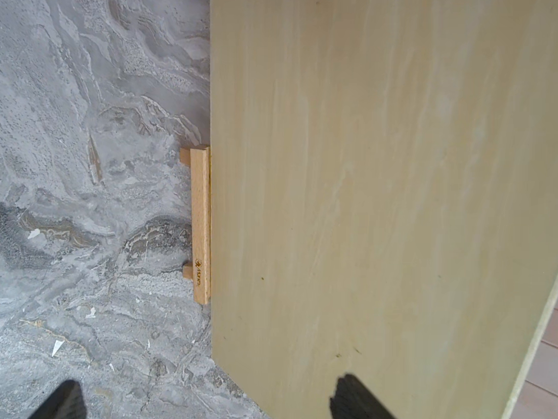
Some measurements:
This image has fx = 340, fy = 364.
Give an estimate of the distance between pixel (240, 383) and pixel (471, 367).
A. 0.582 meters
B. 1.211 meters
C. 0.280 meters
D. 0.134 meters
C
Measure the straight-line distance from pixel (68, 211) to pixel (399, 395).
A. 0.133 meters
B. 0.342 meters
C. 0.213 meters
B
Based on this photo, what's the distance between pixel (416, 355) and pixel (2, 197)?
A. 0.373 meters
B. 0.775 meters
A
